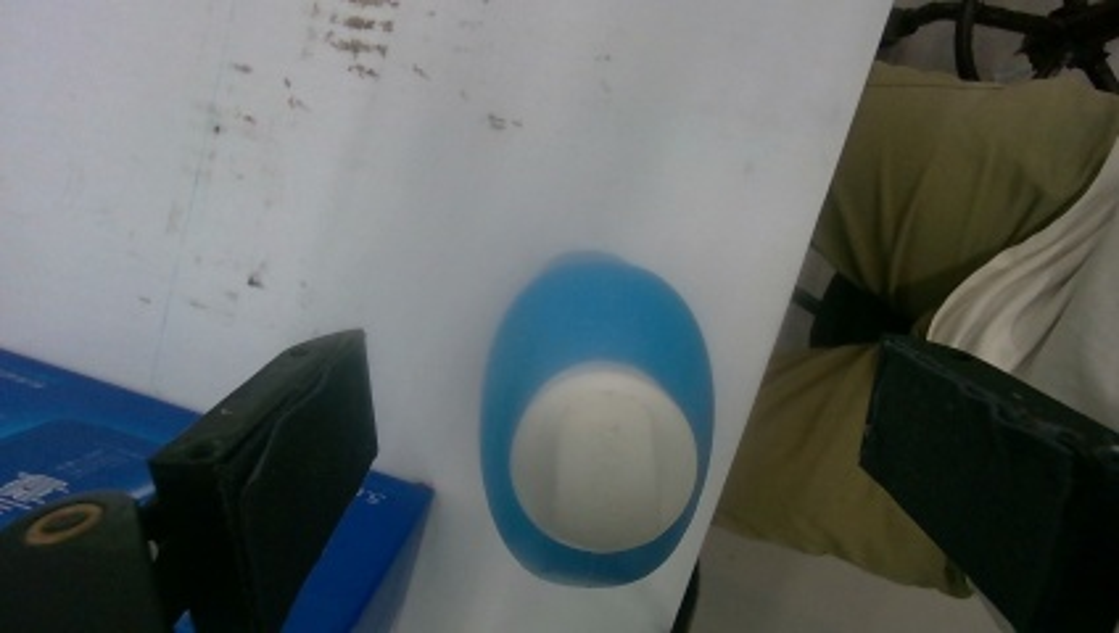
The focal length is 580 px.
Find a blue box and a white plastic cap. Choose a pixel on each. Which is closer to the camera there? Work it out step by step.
Blue box: pixel (83, 428), depth ~ 24.3 cm
White plastic cap: pixel (603, 441), depth ~ 9.5 cm
Comparison: 9.5 < 24.3
Closer: white plastic cap
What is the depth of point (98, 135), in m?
0.280
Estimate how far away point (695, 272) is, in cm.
28.3
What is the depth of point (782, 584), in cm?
99.8
